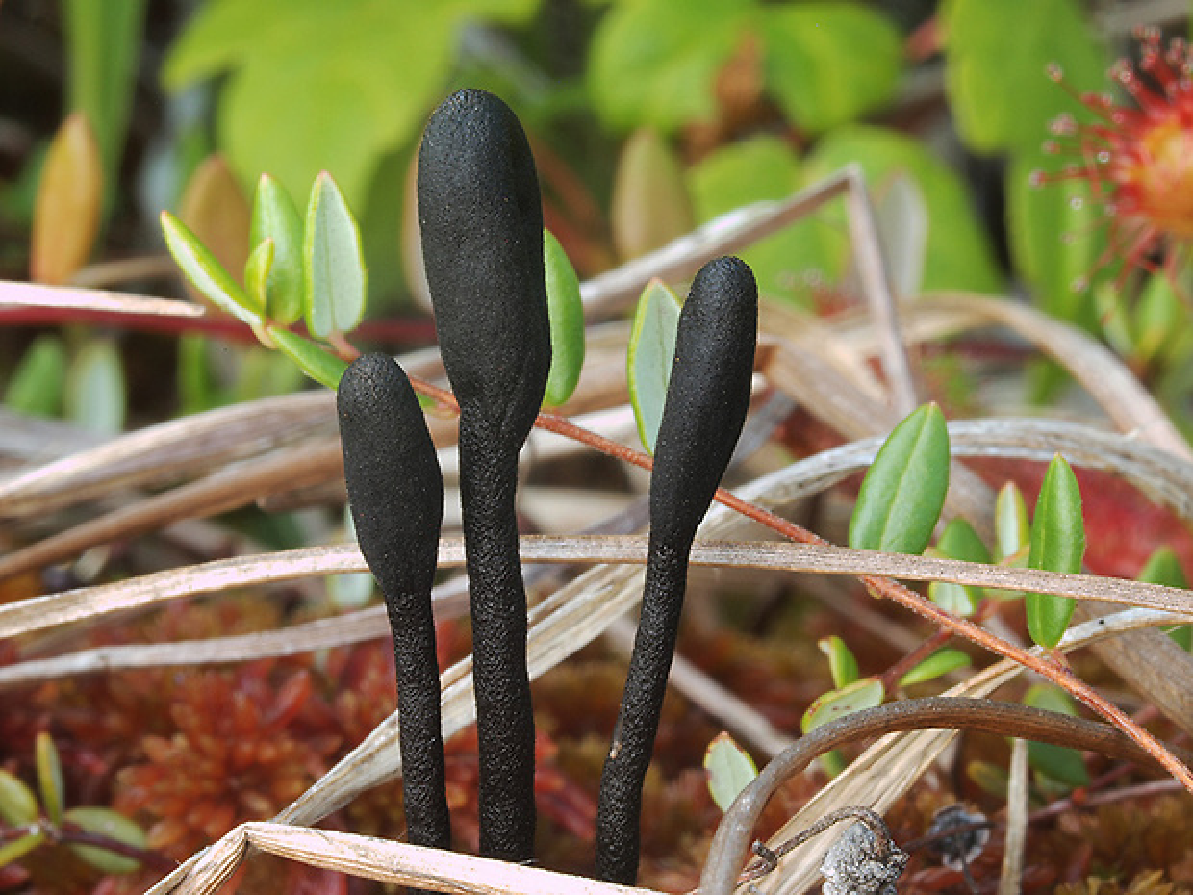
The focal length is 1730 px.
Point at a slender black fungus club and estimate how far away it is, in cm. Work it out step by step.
Pixel: (493, 414)
Edge pixels: (476, 91), (510, 859)
Span in pixels = sqrt((510 - 476)^2 + (859 - 91)^2) = 769 px
Physical span: about 4.2 cm
Depth = focal length * physical span / span in pixels = 1730 * 4.2 / 769 = 9.4 cm
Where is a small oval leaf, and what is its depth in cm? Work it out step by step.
Pixel: (1055, 549)
Edge pixels: (1045, 645), (1063, 459)
Span in pixels = sqrt((1063 - 1045)^2 + (645 - 459)^2) = 187 px
Physical span: about 1.2 cm
Depth = focal length * physical span / span in pixels = 1730 * 1.2 / 187 = 11.1 cm
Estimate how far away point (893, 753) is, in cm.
10.8
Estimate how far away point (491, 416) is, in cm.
9.7
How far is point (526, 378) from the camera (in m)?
0.096
